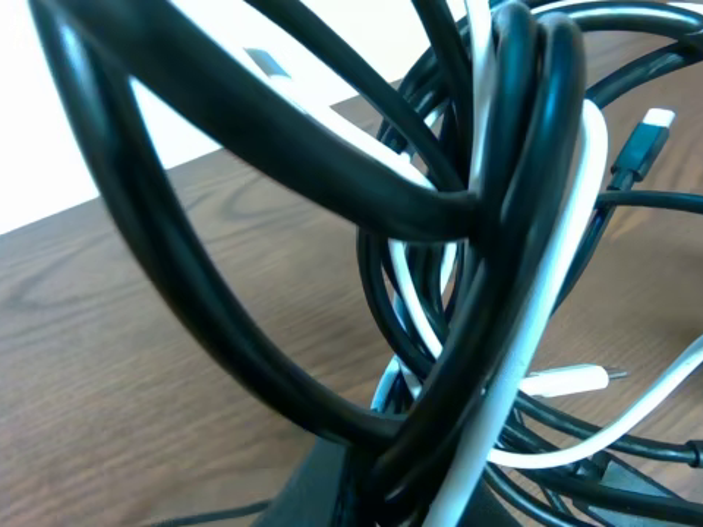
Which has more distance from the camera: point 217,180 or point 612,397?
point 217,180
Is point 302,223 or is point 131,507 the farther one from the camera?
point 302,223
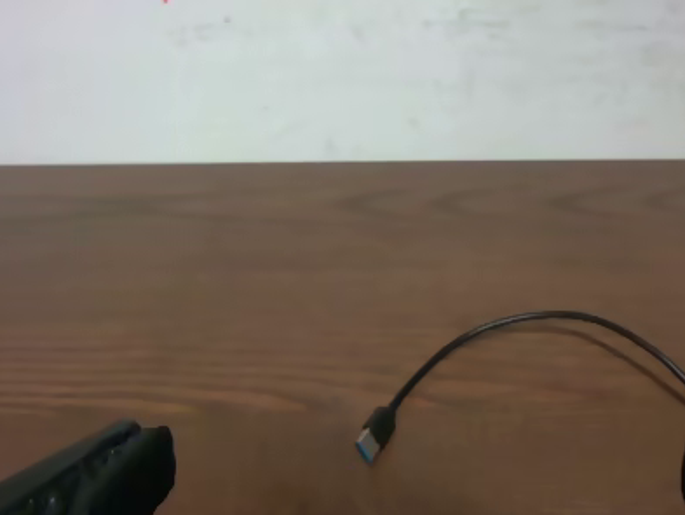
Which has more distance from the camera: point 33,510 or point 347,407?
point 347,407
Is point 114,419 or is point 230,194 the farther one from the camera?
point 230,194
